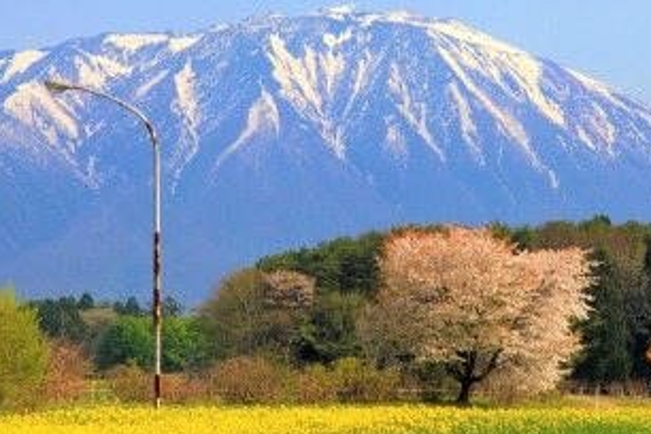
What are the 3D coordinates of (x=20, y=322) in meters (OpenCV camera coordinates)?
(-11.02, 3.79, 61.30)

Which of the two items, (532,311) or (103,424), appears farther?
(532,311)

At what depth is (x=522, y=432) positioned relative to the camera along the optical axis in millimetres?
41548

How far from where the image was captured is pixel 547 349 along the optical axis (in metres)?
75.7

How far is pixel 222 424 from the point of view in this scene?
42.9 meters

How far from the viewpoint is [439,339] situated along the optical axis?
247 feet

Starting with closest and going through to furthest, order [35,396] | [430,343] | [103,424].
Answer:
[103,424]
[35,396]
[430,343]

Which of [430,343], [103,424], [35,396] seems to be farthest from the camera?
[430,343]

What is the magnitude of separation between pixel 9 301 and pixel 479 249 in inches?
944

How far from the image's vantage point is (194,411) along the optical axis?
49.4 metres

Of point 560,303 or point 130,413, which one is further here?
point 560,303

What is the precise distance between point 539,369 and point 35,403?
80.6 ft

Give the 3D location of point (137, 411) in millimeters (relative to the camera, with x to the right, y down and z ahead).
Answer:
(-5511, 5699, 49760)

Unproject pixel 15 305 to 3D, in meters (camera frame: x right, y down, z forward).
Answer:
(-11.48, 3.26, 62.95)

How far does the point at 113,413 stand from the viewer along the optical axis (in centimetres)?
4903

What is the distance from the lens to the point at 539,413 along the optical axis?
50004 mm

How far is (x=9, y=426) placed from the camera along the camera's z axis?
44466 mm

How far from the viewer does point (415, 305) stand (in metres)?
75.8

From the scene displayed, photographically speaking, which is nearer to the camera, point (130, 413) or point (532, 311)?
point (130, 413)

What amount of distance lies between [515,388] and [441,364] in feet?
11.7

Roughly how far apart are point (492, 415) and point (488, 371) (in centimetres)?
2878

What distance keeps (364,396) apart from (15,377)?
59.9 ft

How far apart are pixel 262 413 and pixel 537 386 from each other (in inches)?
1181
